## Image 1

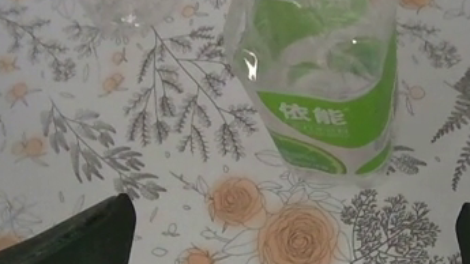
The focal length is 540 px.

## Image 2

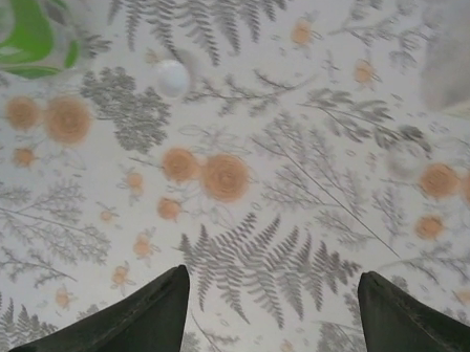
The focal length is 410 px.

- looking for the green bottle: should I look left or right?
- Left
